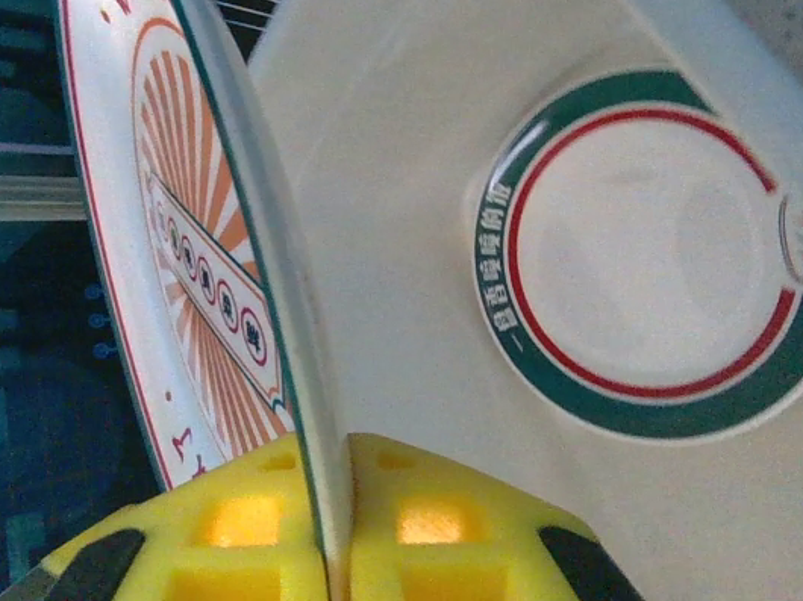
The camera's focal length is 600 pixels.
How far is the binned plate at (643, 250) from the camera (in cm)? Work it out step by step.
Physical size ≈ 17.6 cm
Edges: (514, 138), (783, 406)
Size in pixels = √((783 - 514)² + (406 - 138)²) = 380 px
Distance from the camera = focal length × physical size / size in pixels = 600 × 17.6 / 380 = 27.8 cm
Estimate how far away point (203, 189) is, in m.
0.132
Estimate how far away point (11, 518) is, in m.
0.582
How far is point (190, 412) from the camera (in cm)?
18.3
